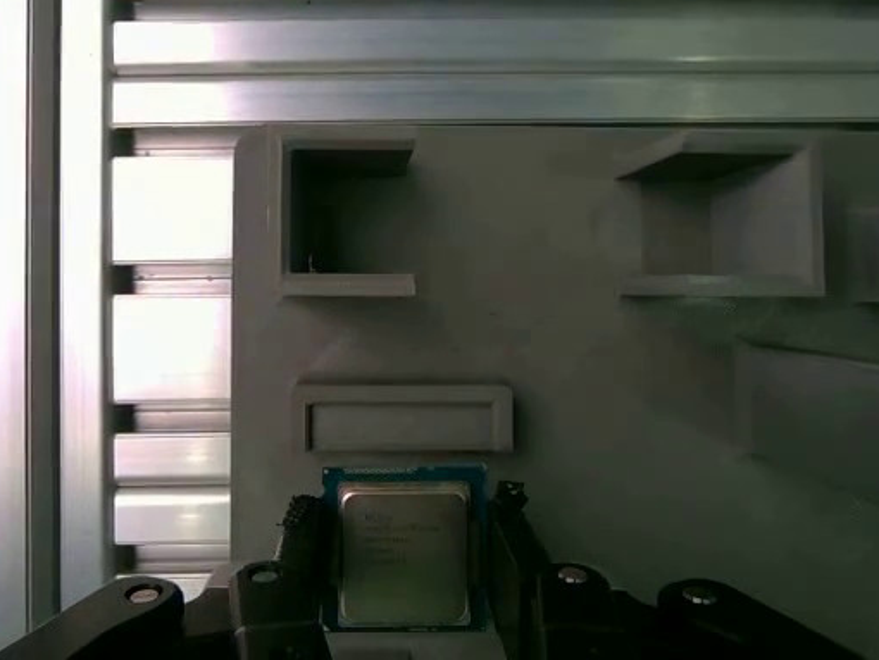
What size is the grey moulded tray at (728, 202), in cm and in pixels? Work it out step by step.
Real size ≈ 4.7 cm
Edge pixels: (636, 217), (820, 212)
Apparent size = √((820 - 636)² + (217 - 212)²) = 184 px
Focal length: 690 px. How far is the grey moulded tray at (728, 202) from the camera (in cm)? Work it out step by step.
Distance = focal length · real size / apparent size = 690 · 4.7 / 184 = 17.6 cm
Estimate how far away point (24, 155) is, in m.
0.197
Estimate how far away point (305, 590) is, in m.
0.110
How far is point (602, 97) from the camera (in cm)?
20.2
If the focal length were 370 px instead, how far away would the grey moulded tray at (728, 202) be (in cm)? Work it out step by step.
Distance = focal length · real size / apparent size = 370 · 4.7 / 184 = 9.5 cm
